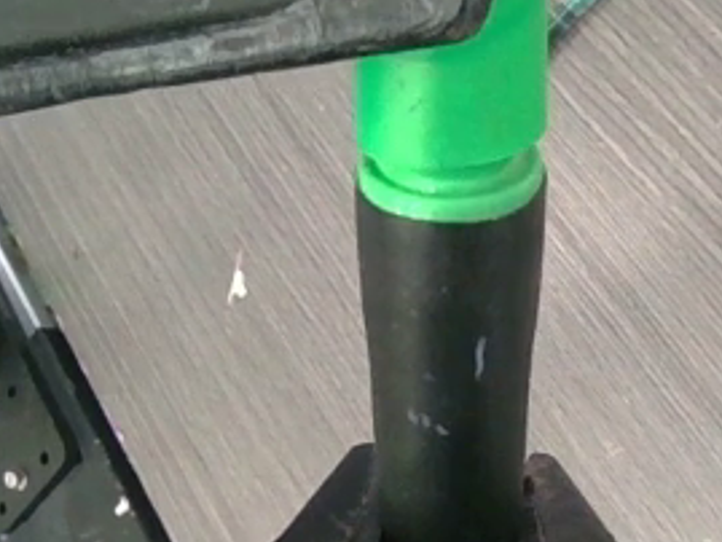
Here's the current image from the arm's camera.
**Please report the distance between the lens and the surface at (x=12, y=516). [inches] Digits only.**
22.4

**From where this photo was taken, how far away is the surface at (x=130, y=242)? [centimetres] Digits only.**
54.6

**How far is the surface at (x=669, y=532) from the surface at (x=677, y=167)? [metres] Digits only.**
0.121

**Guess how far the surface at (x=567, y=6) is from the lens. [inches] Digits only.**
16.0

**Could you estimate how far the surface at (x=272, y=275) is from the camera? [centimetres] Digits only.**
48.9

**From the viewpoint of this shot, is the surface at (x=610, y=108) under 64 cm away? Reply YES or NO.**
YES

